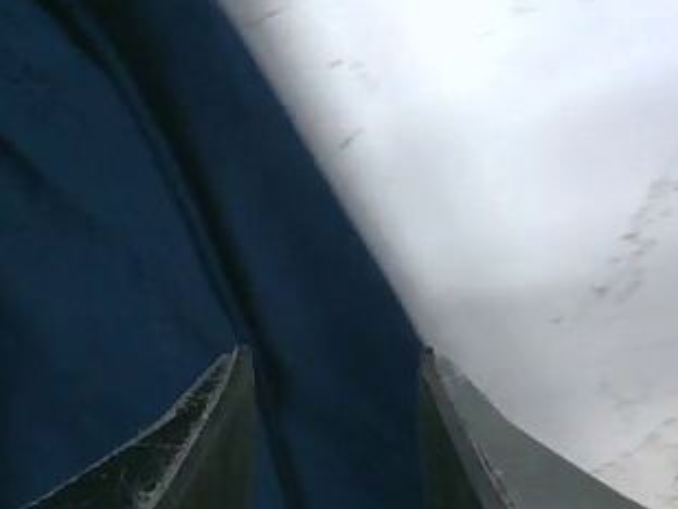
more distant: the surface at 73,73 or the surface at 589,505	The surface at 73,73.
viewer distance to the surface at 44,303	19 centimeters.
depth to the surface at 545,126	18 centimeters.
